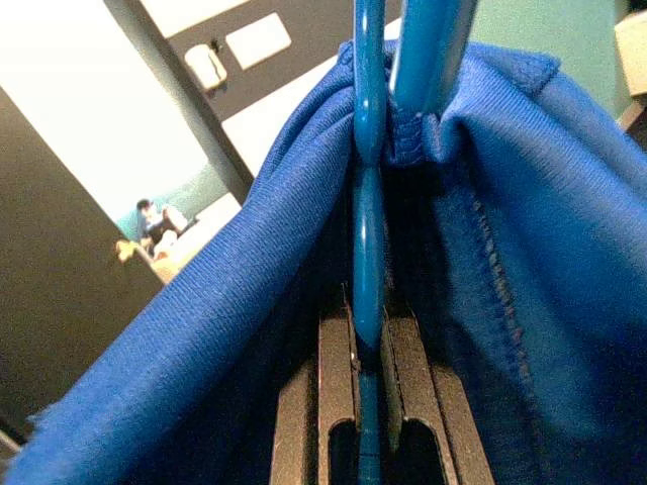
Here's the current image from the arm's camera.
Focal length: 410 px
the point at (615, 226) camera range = 6.9 cm
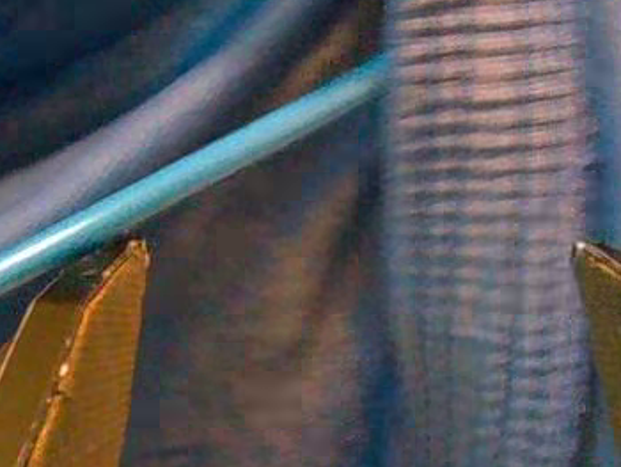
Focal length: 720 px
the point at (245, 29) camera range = 10.5 cm
